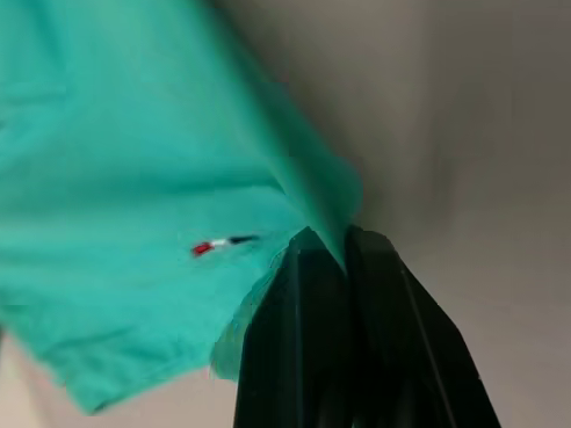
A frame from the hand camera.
In this image, the depth of pixel <5, 52> is roughly 176 mm.
In this image, pixel <59, 362> is behind pixel <14, 174> by roughly 36 mm.
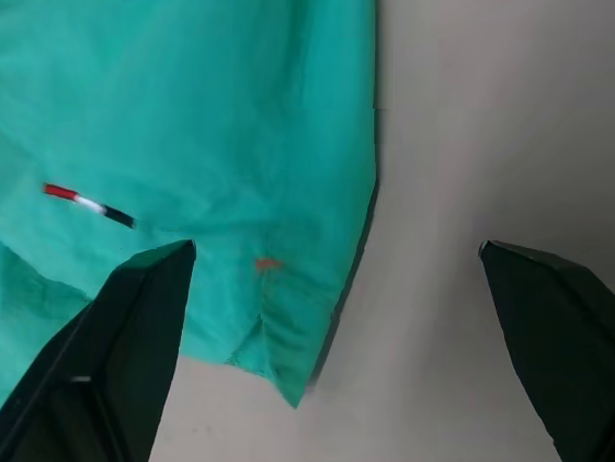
In this image, the depth of pixel <111, 11> is roughly 141 mm.
